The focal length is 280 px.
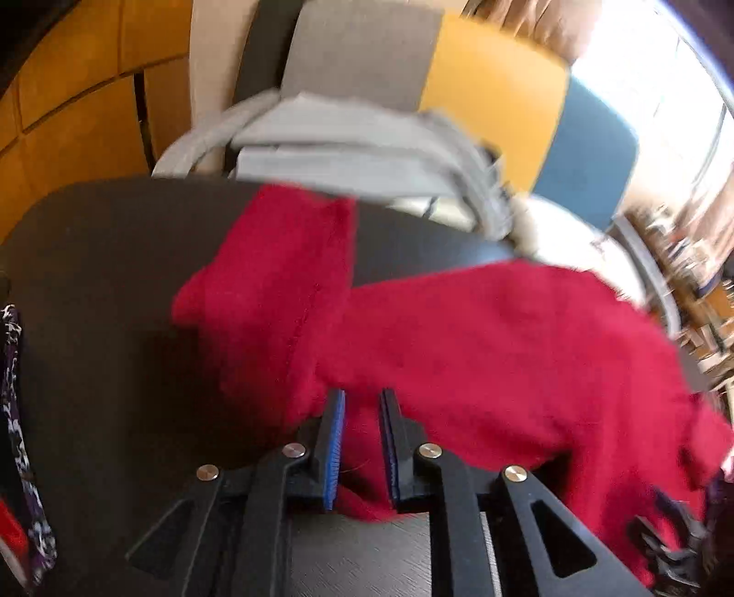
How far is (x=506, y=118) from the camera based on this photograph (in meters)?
0.529

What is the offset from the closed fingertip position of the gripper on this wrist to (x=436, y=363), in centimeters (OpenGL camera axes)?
(4.0, 1.0, -1.5)

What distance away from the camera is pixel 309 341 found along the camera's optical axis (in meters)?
0.130

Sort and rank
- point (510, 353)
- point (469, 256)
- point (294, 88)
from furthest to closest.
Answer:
point (294, 88), point (469, 256), point (510, 353)

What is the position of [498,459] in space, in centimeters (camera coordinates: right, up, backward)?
(7.2, -7.5, -12.1)

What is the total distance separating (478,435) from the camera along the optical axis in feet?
0.408

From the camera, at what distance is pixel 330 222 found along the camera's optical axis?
0.177 meters

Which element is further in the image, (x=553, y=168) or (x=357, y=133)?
(x=553, y=168)

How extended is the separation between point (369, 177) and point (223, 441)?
44.2 cm

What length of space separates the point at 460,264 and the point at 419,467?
0.192m

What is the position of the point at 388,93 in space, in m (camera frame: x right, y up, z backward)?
(0.066, 0.567, -0.544)

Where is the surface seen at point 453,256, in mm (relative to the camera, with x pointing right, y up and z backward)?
(79, 52, -231)

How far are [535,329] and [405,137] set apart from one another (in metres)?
0.458

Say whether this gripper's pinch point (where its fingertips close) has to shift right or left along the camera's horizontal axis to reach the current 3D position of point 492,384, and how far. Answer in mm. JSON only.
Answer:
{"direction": "right", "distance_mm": 73}

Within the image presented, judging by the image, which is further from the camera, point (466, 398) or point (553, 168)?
point (553, 168)

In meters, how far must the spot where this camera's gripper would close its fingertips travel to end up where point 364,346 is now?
0.023

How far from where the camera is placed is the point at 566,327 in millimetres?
178

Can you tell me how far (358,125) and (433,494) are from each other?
0.573 m

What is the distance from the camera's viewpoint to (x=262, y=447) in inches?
4.50

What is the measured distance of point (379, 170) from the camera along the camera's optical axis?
435 mm

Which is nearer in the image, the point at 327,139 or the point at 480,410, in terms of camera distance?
the point at 480,410

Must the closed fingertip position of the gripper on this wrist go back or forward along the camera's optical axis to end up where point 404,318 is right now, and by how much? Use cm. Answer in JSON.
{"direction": "forward", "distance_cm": 2.8}

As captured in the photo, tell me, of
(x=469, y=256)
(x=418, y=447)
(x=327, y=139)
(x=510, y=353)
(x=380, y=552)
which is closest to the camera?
(x=418, y=447)

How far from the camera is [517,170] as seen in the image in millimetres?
624

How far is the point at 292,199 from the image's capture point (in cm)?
18.4

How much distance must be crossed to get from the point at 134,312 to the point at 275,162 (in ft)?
1.210

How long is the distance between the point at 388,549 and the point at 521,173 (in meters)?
0.861
